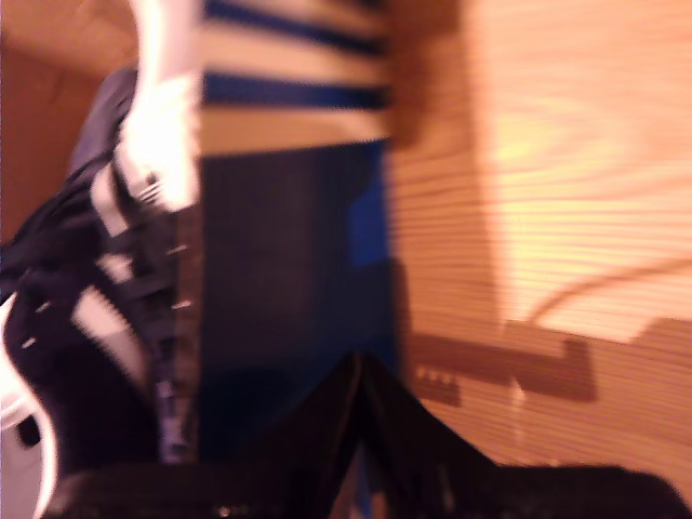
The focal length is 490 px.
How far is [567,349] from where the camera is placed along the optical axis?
0.173 m

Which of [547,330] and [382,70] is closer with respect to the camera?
[547,330]

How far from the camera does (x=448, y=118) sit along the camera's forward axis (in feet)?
0.706

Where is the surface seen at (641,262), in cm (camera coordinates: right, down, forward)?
(9.8, 0.1, 16.8)

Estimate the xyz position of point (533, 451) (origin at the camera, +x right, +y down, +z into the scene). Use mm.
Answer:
(63, 67, 172)

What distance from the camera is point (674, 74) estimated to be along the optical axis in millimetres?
175

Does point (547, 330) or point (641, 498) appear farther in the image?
point (547, 330)

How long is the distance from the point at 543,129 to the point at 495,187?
0.028 metres

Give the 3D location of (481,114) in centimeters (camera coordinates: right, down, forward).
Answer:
(5.5, -6.1, 20.8)

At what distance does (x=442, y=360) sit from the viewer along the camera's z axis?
194 millimetres

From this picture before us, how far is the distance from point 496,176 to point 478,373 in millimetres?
78

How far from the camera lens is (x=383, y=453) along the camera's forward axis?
93 millimetres

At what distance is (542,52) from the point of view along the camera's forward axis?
0.659 feet

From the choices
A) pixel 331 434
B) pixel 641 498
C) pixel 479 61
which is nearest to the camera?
pixel 641 498

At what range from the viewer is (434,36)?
0.228 m

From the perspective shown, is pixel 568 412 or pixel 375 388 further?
pixel 568 412

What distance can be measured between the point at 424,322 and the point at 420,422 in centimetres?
11.1

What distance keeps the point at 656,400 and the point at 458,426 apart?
0.066m

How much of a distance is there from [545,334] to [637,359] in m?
0.029

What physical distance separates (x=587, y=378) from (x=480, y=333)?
39mm

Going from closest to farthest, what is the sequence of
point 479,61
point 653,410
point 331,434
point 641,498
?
point 641,498
point 331,434
point 653,410
point 479,61

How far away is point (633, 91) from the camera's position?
0.593 feet

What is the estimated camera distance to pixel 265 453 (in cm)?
8.2
